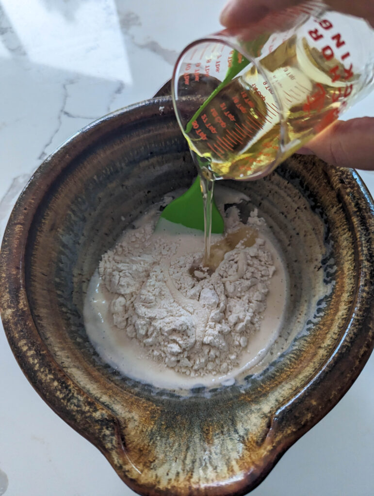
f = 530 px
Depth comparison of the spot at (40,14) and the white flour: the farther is the spot at (40,14).
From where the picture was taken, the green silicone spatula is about 44.0 cm away.
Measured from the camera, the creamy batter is 39.5 cm away.
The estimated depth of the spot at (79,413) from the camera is 31.7 cm.
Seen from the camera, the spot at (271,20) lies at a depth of 32.8 cm.
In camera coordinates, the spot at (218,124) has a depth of 37.0 cm.
